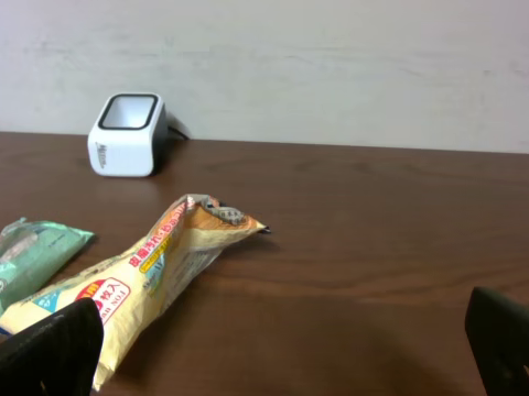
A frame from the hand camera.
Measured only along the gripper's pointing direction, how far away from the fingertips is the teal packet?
16.2 centimetres in the pointing direction.
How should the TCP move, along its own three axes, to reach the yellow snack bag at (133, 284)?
The gripper should go 9.5 centimetres to the left, 7.9 centimetres down and 11.7 centimetres forward.
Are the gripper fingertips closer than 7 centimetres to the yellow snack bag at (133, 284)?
no
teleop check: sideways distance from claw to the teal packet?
Best guess: 22.2 centimetres to the left.
